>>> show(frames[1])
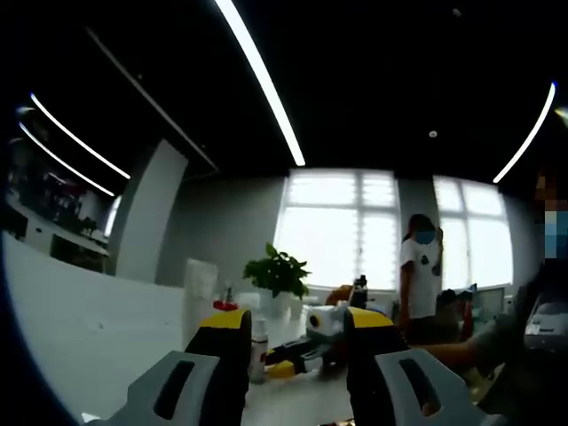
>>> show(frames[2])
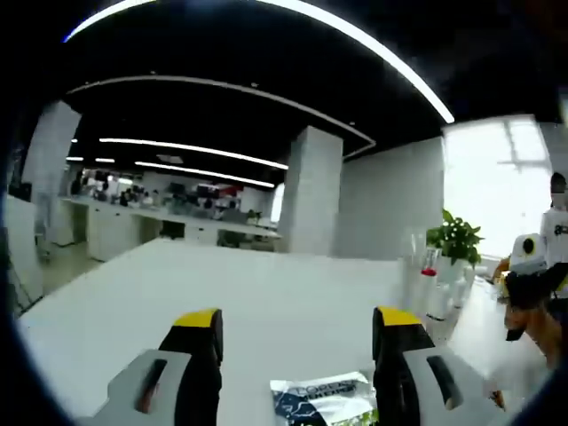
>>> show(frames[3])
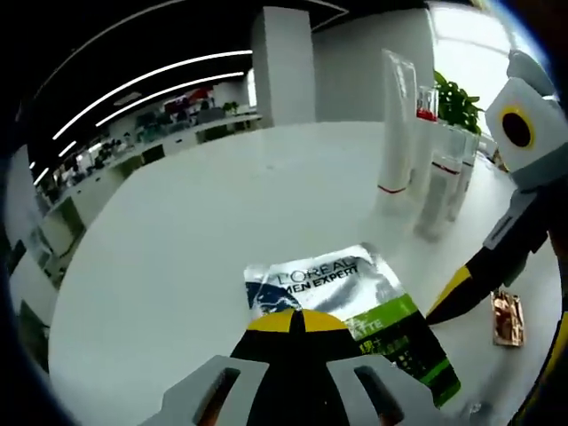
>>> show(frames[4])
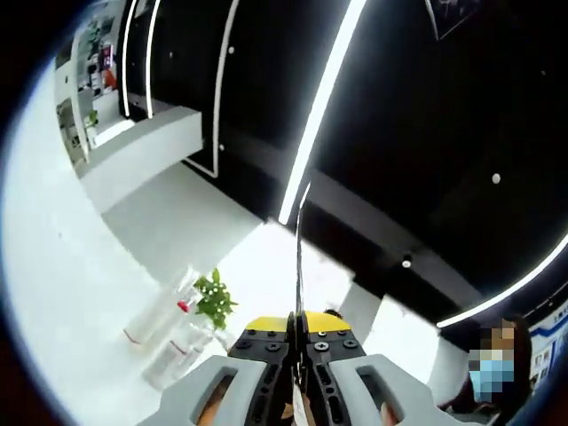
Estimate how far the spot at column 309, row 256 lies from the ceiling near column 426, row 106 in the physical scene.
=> ~2.59 meters
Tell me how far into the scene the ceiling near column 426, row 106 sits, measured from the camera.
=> ~1.15 meters
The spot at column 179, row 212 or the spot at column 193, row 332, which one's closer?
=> the spot at column 193, row 332
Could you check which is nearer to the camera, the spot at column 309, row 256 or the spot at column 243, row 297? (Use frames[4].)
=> the spot at column 243, row 297
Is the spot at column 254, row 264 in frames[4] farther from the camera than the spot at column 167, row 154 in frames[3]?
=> yes
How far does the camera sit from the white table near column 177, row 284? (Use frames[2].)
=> ~0.34 meters
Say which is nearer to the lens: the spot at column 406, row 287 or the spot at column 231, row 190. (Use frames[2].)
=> the spot at column 406, row 287
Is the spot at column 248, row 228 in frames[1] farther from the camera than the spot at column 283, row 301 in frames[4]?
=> yes
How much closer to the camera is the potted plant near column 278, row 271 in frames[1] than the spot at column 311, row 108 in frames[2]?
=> 1.44 meters
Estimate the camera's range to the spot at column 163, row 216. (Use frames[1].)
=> ~2.36 meters
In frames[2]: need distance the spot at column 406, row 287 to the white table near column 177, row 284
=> ~0.43 meters
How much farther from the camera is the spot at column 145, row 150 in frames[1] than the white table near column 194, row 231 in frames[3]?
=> 2.02 meters
